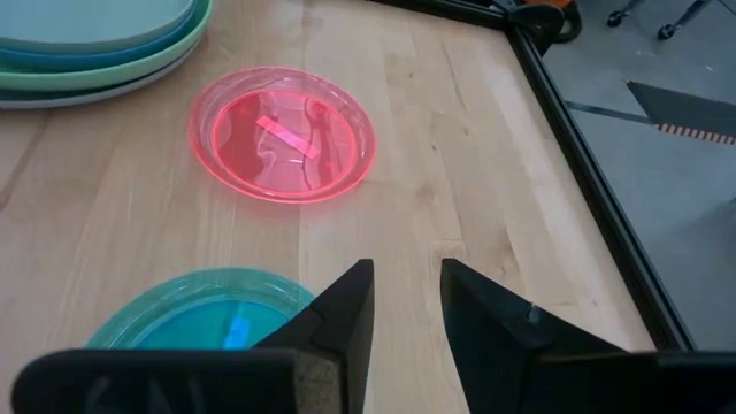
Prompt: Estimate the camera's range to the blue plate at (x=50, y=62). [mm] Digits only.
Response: 257

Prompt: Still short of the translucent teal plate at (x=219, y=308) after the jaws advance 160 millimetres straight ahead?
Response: no

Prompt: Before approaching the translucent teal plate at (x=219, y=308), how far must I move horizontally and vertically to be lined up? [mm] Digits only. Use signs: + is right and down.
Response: (-106, 86)

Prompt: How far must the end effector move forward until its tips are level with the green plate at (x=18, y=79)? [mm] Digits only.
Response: 167

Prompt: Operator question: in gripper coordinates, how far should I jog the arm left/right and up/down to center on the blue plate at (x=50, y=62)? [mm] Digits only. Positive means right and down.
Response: (-233, -62)

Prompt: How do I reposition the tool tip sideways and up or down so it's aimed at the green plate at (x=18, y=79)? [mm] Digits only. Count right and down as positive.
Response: (-245, -51)

